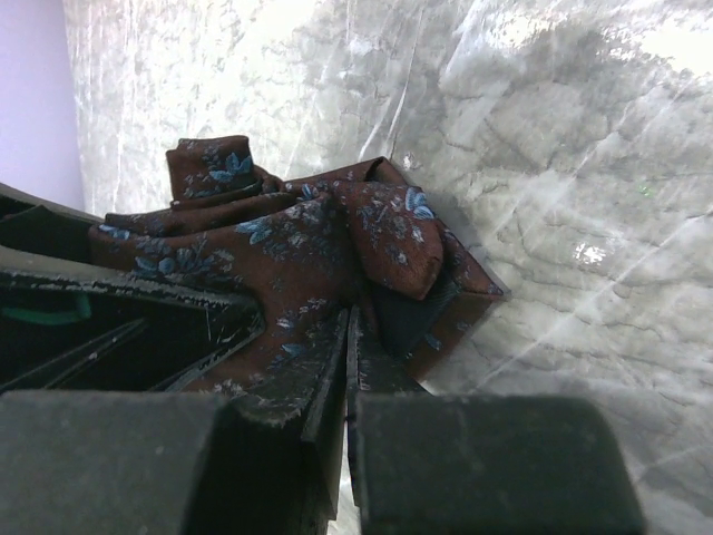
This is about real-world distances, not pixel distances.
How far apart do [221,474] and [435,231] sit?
90 millimetres

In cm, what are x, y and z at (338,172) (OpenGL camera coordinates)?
(-0.9, 3.1, -14.6)

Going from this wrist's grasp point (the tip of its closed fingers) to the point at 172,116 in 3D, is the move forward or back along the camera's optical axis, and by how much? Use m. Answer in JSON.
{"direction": "forward", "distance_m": 0.126}

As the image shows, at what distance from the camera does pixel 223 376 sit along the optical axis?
0.437 feet

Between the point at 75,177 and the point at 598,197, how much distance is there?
2.148 ft

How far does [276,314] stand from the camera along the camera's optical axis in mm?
133

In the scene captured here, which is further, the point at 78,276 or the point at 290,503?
the point at 78,276

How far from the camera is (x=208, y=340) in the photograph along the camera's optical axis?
4.95 inches

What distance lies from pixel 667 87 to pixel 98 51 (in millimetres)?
445

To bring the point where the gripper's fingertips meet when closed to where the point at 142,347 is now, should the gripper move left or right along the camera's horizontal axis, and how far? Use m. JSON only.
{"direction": "left", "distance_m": 0.054}

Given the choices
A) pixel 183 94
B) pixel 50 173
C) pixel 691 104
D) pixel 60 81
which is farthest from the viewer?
pixel 50 173

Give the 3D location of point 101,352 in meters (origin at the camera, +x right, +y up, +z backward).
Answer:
(-0.067, -0.022, -0.110)

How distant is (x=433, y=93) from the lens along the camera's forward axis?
12.4cm

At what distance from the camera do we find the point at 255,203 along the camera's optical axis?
13.0 centimetres

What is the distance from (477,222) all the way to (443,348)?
0.04m

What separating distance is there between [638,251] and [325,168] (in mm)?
110

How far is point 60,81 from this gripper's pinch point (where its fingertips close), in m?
0.56

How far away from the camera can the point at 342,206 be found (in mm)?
135

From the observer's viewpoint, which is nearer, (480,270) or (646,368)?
(646,368)

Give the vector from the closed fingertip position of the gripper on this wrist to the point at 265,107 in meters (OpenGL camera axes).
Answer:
(-0.038, 0.087, -0.042)

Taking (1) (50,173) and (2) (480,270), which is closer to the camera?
(2) (480,270)

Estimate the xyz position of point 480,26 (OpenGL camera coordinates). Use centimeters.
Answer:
(2.9, 6.0, -11.0)

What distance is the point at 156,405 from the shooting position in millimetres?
33

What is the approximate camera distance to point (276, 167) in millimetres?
192

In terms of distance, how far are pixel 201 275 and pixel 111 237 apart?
3.1cm

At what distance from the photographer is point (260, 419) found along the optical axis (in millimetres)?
42

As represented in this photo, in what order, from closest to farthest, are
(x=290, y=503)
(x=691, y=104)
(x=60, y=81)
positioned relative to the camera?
(x=290, y=503)
(x=691, y=104)
(x=60, y=81)
